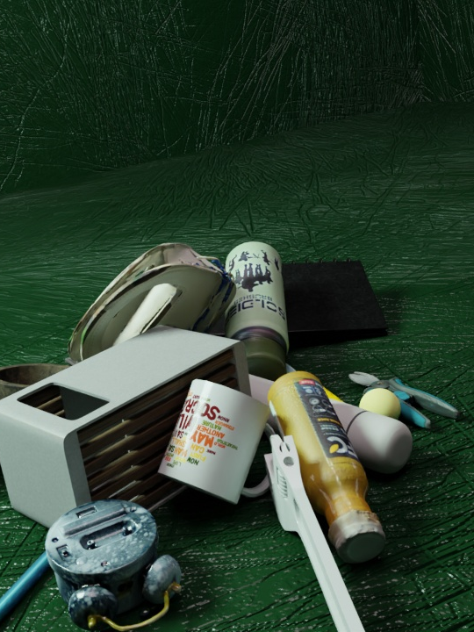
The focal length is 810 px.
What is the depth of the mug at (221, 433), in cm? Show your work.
Edge pixels: (167, 445), (267, 483)
Physical size across the line of sight: about 9.6 cm
Apparent size = sqrt((267 - 167)^2 + (483 - 445)^2) = 107 px
Depth = focal length * physical size / apparent size = 810 * 9.6 / 107 = 72.7 cm
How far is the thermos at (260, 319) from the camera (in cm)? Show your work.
Edge pixels: (252, 241), (265, 379)
Physical size across the line of sight: about 17.0 cm
Apparent size = sqrt((265 - 252)^2 + (379 - 241)^2) = 139 px
Depth = focal length * physical size / apparent size = 810 * 17.0 / 139 = 99.1 cm
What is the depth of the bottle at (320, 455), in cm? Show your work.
Edge pixels: (288, 372), (370, 560)
Physical size across the line of sight: about 17.4 cm
Apparent size = sqrt((370 - 288)^2 + (560 - 372)^2) = 205 px
Depth = focal length * physical size / apparent size = 810 * 17.4 / 205 = 68.8 cm
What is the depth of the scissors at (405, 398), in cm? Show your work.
Edge pixels: (352, 372), (456, 419)
Physical size across the line of sight: about 12.0 cm
Apparent size = sqrt((456 - 352)^2 + (419 - 372)^2) = 114 px
Depth = focal length * physical size / apparent size = 810 * 12.0 / 114 = 85.3 cm
